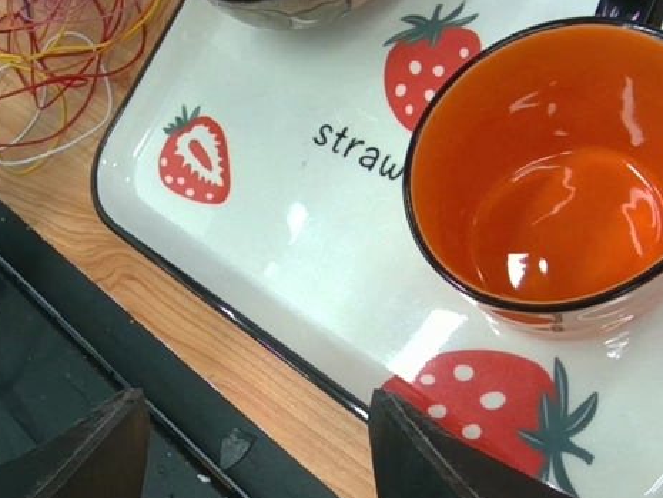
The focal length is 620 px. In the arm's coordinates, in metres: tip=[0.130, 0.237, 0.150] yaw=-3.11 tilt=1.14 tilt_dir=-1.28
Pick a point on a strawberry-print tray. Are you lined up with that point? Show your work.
Strawberry-print tray: at (652, 415)
Going straight down, the gripper lands at: (411, 425)
Offset right in the picture ≈ 0.091 m
Offset up in the picture ≈ 0.002 m
Picture right, in the arm's axes = (cos(yaw), sin(yaw)) = (cos(-3.11), sin(-3.11)) = (-1.000, -0.032)
Picture up, in the arm's axes = (-sin(yaw), cos(yaw)) = (0.032, -1.000)
Move = offset right × picture right + offset up × picture up = 0.091 × (-1.000, -0.032) + 0.002 × (0.032, -1.000) = (-0.091, -0.005) m
Target = tip + move = (0.130, 0.237) + (-0.091, -0.005) = (0.039, 0.232) m
Length of the move = √((-0.091)² + (-0.005)²) = 0.091 m
Lined up (within 0.02 m)? 0.091 ≥ 0.02, so no
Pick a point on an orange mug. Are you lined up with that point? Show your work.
Orange mug: at (572, 154)
Going straight down, the gripper lands at: (411, 425)
Offset right in the picture ≈ 0.073 m
Offset up in the picture ≈ 0.107 m
Picture right, in the arm's axes = (cos(yaw), sin(yaw)) = (cos(-3.11), sin(-3.11)) = (-1.000, -0.032)
Picture up, in the arm's axes = (-sin(yaw), cos(yaw)) = (0.032, -1.000)
Move = offset right × picture right + offset up × picture up = 0.073 × (-1.000, -0.032) + 0.107 × (0.032, -1.000) = (-0.070, -0.109) m
Target = tip + move = (0.130, 0.237) + (-0.070, -0.109) = (0.060, 0.128) m
Length of the move = √((-0.070)² + (-0.109)²) = 0.130 m
Lined up (within 0.02 m)? 0.130 ≥ 0.02, so no
